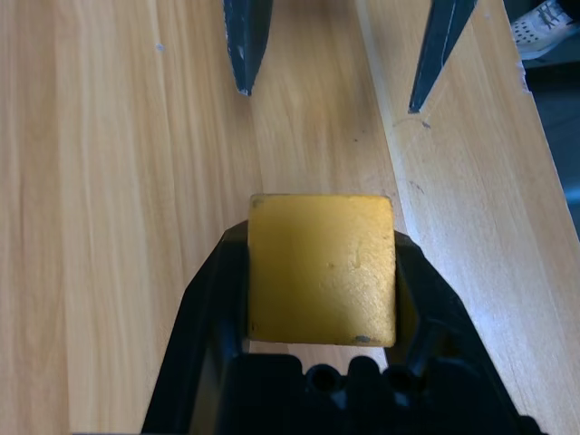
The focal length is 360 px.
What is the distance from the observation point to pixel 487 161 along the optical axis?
213mm

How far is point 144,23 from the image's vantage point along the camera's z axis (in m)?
0.260

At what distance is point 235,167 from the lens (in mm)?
232

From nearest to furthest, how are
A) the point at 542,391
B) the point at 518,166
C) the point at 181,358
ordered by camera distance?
the point at 181,358
the point at 542,391
the point at 518,166

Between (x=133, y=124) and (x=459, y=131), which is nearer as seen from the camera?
(x=459, y=131)

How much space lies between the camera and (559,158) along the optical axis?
365mm

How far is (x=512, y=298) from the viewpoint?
19.7cm

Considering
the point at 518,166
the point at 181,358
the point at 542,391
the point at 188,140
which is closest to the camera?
the point at 181,358

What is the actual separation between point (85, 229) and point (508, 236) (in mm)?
262

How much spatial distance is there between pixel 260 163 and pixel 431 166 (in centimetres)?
10.5

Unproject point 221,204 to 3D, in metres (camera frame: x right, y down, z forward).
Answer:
(-0.044, -0.010, 0.228)

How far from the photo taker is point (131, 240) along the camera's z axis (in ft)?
0.757

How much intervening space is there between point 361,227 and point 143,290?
6.89 inches

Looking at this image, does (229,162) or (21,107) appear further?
(21,107)

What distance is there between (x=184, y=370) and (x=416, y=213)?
0.178 metres

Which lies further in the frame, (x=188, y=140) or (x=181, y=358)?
(x=188, y=140)

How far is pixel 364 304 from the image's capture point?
0.090 meters

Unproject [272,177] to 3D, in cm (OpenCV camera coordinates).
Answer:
(-1.1, -2.7, 22.8)

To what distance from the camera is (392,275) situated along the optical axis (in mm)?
92

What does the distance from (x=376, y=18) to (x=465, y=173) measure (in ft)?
0.394

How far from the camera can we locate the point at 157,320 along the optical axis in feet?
0.719

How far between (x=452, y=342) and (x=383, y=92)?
192 millimetres

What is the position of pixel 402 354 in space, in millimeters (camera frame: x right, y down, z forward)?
(27, 32, 85)
